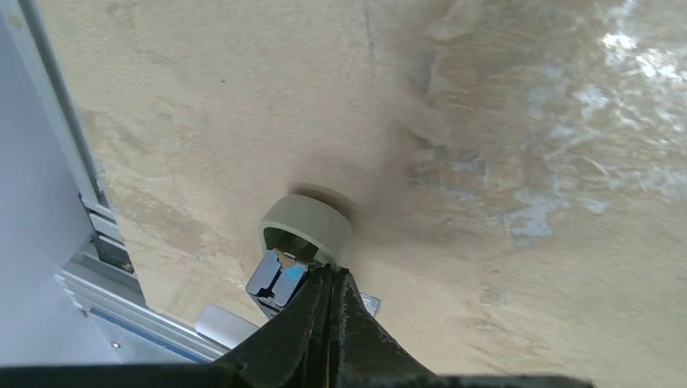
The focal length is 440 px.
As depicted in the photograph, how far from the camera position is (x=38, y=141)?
0.24m

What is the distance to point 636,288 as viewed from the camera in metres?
0.12

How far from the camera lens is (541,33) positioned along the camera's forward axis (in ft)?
0.27

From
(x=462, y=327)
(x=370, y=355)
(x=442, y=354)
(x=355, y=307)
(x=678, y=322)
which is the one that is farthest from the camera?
(x=442, y=354)

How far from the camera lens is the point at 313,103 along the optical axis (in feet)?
0.39

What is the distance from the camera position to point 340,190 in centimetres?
14.1

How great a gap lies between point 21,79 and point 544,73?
233mm

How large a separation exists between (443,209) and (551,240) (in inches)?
1.23

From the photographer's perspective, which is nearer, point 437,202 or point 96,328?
point 437,202

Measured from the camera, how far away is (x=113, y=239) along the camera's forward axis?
12.08 inches

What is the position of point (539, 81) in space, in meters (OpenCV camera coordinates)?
(0.040, -0.023, 0.089)

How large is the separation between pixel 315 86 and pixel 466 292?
0.09 m

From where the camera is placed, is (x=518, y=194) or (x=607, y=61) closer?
(x=607, y=61)

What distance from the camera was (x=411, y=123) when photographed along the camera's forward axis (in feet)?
0.36

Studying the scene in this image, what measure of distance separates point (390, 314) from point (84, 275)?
0.26 m

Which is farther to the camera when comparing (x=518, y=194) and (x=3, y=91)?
(x=3, y=91)

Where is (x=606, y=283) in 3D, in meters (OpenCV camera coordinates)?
(0.078, 0.026, 0.125)

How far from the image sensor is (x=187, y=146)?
0.508 ft

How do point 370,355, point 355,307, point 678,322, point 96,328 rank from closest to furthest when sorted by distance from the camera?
point 370,355
point 355,307
point 678,322
point 96,328

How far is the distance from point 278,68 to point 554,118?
67 millimetres

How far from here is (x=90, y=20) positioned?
5.00 inches

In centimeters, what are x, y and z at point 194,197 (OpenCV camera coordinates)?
(-6.0, 0.2, 17.9)
